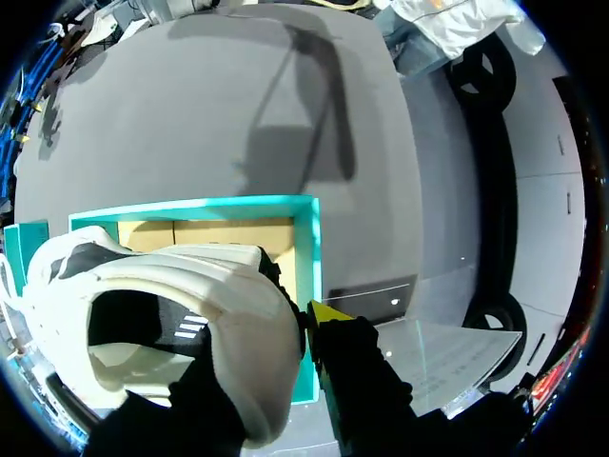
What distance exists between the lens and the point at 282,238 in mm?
334

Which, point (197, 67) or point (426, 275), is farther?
point (426, 275)

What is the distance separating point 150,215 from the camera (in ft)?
0.74

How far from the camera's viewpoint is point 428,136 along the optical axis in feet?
4.12

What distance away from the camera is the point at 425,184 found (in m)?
1.26

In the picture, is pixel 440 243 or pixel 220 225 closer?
pixel 220 225

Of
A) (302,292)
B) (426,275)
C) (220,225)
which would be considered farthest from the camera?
(426,275)

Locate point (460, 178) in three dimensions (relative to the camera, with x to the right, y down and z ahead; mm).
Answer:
(1473, -434, 1330)

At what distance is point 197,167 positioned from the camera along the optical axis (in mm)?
315

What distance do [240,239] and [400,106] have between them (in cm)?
45.7

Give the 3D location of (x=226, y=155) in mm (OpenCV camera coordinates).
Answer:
(-121, -124, 322)

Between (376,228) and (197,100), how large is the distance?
43.6 centimetres

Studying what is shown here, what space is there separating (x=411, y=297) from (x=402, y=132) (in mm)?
375

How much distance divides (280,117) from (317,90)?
0.10 meters

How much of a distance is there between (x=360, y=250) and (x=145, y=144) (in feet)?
1.57

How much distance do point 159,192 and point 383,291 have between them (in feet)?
1.59

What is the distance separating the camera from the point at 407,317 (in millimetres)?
393

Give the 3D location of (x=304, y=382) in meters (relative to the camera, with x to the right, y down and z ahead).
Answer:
(0.012, 0.252, 0.255)

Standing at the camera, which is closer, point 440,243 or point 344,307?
point 344,307

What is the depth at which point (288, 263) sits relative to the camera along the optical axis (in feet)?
1.11

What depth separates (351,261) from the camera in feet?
1.19

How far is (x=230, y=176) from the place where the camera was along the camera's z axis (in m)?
0.33

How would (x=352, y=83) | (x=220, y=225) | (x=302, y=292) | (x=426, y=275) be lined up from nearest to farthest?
(x=302, y=292)
(x=220, y=225)
(x=352, y=83)
(x=426, y=275)
